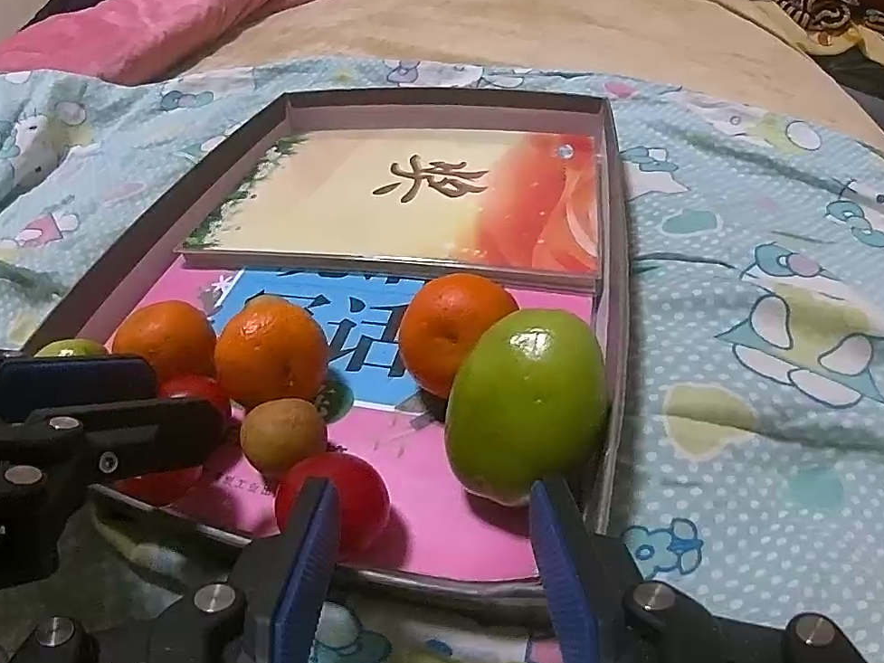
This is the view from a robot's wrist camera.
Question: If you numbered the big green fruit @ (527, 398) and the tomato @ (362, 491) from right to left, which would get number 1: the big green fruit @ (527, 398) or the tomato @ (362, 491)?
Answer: The big green fruit

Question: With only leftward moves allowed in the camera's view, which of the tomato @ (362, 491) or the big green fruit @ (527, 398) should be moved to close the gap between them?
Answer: The big green fruit

